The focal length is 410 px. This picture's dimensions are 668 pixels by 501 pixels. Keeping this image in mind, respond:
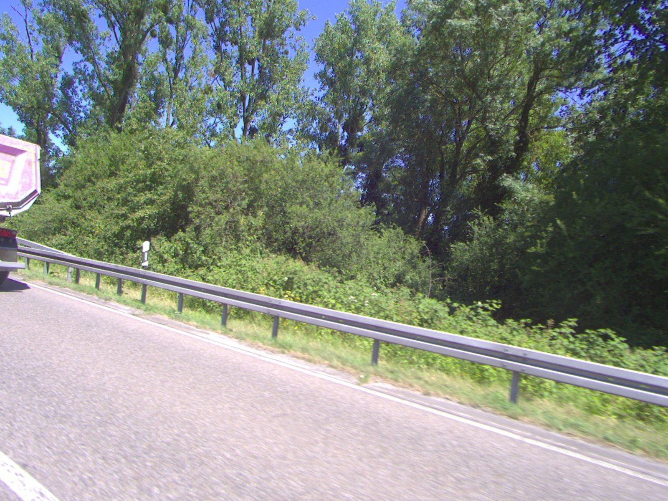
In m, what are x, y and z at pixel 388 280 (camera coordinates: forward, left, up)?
(17.84, -2.34, -1.27)

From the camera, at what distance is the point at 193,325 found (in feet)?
25.8

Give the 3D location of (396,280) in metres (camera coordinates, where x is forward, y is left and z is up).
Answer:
(17.77, -2.68, -1.26)

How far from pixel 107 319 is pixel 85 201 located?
46.0 feet

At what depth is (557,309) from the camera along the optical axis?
11.8 metres

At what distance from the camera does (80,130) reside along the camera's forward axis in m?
34.9

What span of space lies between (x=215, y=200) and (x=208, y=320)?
297 inches

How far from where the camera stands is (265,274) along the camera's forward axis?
440 inches

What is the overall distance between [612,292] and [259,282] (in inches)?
356

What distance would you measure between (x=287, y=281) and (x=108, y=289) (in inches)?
199

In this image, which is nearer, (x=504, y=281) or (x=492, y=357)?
(x=492, y=357)

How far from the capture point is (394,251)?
18053 millimetres

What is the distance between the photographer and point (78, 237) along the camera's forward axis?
1705 centimetres

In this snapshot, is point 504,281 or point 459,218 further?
point 459,218

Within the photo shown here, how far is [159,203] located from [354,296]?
7996mm

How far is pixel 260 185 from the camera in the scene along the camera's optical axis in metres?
16.5

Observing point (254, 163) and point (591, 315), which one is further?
point (254, 163)

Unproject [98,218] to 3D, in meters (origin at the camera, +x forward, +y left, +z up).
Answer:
(17.18, 9.86, 1.26)

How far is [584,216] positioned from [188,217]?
1216 cm

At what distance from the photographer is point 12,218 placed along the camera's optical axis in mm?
7409

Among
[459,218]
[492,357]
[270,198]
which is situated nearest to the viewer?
[492,357]

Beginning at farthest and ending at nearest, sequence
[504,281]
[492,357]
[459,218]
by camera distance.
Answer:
[459,218], [504,281], [492,357]

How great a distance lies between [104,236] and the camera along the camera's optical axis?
1620 centimetres
